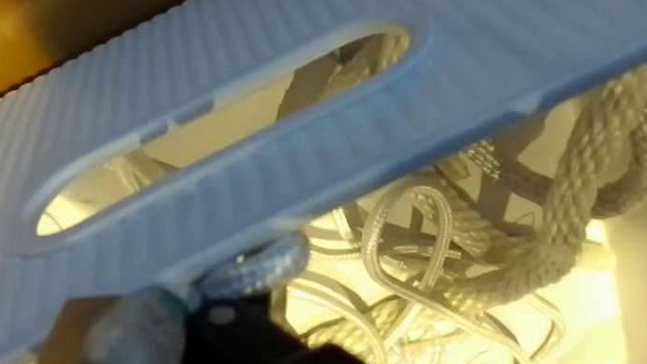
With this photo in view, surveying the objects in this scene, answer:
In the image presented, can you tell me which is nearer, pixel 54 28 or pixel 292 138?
pixel 292 138

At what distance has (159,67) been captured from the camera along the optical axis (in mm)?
219

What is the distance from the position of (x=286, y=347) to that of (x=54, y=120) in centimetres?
14.5

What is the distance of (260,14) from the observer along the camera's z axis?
0.219 metres

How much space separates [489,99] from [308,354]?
65mm

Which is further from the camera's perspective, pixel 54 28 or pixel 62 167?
pixel 54 28

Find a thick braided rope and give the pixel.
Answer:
(578,182)

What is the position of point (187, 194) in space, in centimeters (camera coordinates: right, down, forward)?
(-3.0, 0.3, 15.2)

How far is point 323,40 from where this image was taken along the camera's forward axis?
0.618 ft

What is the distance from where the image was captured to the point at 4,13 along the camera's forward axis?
25.3 centimetres

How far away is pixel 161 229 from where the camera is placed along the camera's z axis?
144 millimetres

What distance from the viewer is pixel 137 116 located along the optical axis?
0.640 feet

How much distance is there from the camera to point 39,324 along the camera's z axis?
134 millimetres

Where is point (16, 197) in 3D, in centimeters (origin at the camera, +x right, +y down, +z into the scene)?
(-8.1, 0.4, 18.6)

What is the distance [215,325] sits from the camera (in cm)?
11.3

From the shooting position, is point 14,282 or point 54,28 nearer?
point 14,282

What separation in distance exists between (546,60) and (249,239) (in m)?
0.069

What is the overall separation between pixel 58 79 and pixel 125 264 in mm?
134
